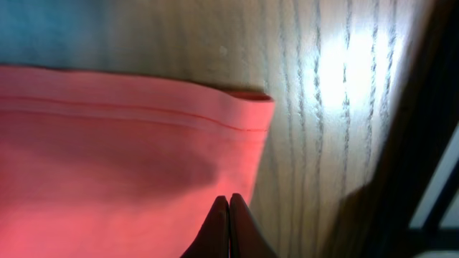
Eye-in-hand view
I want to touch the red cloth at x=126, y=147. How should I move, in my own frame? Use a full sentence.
The move is 4.5 cm to the left, 2.0 cm up and 1.9 cm forward.
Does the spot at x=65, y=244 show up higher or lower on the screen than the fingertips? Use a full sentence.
In the image, the spot at x=65, y=244 appears lower than the fingertips.
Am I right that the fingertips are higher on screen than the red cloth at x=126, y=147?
No.
